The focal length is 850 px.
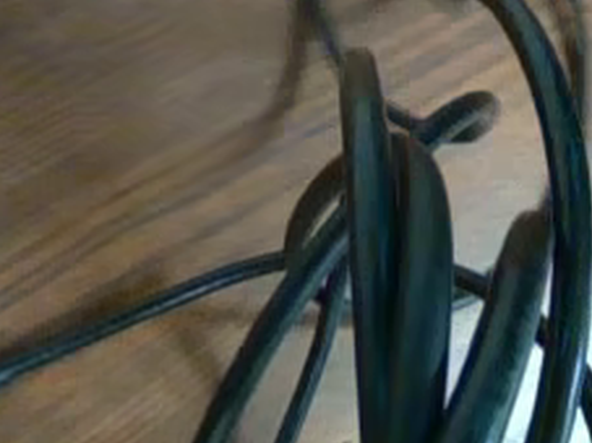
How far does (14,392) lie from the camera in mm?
227

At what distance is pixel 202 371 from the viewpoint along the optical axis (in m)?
0.248

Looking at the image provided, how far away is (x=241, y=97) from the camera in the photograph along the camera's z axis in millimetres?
277

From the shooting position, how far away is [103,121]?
25.7cm

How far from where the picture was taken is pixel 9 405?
8.88 inches

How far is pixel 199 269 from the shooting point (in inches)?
10.08

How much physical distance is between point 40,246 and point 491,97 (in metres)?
0.169

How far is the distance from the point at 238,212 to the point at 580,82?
163mm

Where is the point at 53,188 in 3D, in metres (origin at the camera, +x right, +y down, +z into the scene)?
(-0.065, -0.008, 0.246)

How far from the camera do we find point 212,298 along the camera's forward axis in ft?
0.838

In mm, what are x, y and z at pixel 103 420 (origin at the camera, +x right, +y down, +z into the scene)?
(-51, 54, 233)

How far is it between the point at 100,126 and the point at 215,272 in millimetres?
53

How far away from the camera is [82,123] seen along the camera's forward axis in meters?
0.255

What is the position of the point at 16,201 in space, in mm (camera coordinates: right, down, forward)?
(-74, -4, 241)

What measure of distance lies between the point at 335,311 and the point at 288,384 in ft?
0.094

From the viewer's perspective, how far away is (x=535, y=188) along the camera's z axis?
31.8 cm
